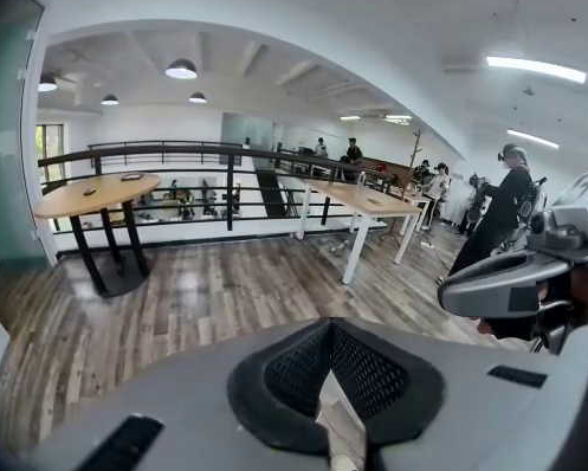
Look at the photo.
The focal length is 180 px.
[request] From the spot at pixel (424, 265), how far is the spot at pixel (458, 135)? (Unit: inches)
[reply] 149.4 in
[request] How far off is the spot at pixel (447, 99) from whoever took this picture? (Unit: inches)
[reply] 92.5 in
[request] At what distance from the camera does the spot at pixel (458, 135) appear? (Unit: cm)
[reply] 289.2 cm
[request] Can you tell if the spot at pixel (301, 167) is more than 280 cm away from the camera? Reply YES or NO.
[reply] YES
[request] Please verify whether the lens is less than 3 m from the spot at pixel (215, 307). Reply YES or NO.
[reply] YES
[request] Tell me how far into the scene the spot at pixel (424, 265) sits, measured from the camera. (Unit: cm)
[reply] 198.3 cm
